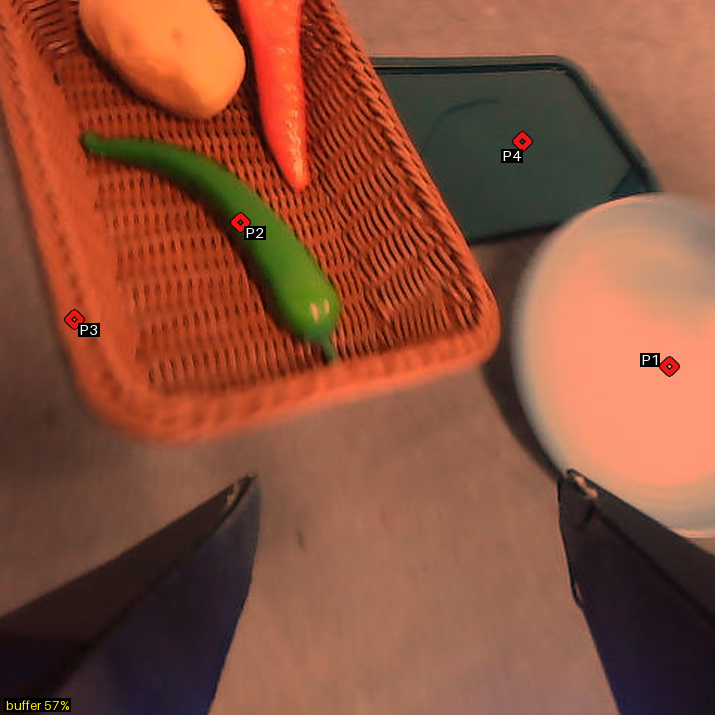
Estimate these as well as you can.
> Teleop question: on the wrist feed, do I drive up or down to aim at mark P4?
up
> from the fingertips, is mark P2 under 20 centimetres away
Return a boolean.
false
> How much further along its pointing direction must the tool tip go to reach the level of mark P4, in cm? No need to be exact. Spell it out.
forty-two centimetres
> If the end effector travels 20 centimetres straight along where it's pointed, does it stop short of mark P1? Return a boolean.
true
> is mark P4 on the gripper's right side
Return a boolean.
true
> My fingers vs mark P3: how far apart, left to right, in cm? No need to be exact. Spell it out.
left by thirteen centimetres
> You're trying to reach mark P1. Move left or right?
right
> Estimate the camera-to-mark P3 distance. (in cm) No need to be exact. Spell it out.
twenty-six centimetres
